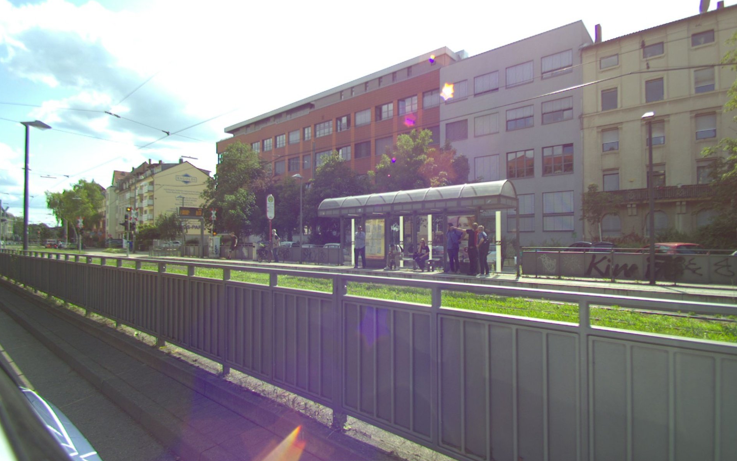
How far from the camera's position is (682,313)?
26.2 feet

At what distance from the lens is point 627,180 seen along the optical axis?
32186 millimetres

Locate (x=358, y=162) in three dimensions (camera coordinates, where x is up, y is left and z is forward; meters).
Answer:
(8.88, 1.35, 51.55)

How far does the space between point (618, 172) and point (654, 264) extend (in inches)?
1049

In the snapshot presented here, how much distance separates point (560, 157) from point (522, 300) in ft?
126

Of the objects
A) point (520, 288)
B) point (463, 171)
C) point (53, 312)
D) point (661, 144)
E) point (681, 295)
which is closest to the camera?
point (53, 312)

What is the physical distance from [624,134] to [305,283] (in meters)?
31.5

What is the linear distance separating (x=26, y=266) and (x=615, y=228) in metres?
37.7

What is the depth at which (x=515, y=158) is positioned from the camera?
1515 inches

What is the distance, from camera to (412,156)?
31.1m

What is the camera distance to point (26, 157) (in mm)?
10748

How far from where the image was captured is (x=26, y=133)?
10.7 m

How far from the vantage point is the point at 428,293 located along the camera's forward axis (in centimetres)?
1096

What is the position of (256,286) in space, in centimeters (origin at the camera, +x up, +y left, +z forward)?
(-178, 365, 1248)

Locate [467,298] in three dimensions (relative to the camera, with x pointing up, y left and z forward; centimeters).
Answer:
(-173, -259, 1019)

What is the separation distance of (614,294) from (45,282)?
500 inches

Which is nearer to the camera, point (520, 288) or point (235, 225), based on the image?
point (520, 288)

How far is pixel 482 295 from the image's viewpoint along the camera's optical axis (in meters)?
10.7

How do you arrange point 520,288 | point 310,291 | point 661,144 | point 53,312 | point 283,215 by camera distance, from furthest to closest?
point 283,215 → point 661,144 → point 310,291 → point 520,288 → point 53,312

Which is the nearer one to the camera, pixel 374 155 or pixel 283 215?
pixel 283 215

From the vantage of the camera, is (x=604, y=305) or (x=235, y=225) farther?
(x=235, y=225)

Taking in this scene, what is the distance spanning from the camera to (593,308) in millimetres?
8412

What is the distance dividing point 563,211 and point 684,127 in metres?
10.4
